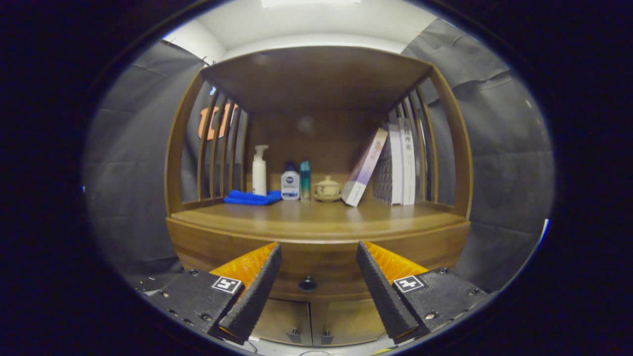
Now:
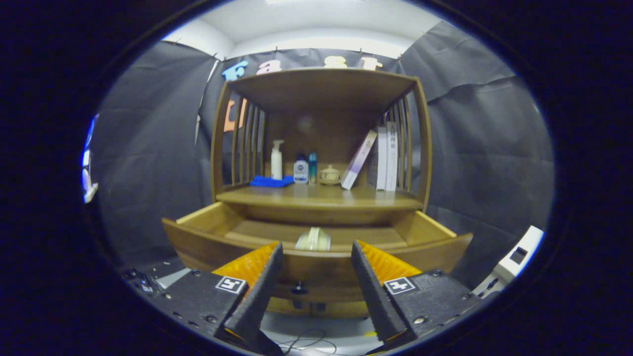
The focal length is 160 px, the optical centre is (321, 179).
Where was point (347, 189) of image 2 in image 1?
[353, 205]
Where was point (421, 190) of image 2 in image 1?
[458, 199]
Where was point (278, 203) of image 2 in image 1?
[252, 234]
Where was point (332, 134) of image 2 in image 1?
[328, 138]
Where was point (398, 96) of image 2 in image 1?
[410, 87]
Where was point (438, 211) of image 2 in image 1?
hidden
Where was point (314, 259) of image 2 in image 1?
moved
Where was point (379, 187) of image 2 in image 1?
[394, 200]
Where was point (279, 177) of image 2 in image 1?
[262, 192]
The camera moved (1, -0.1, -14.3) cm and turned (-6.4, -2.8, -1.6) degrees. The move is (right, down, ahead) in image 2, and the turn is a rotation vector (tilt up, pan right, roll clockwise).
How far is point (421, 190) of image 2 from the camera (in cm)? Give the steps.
In image 1: (458, 199)
Lens distortion: too large to triangulate
Depth ≈ 32.8 cm
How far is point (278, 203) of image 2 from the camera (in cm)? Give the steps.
In image 1: (252, 234)
Lens distortion: too large to triangulate
Depth ≈ 34.4 cm
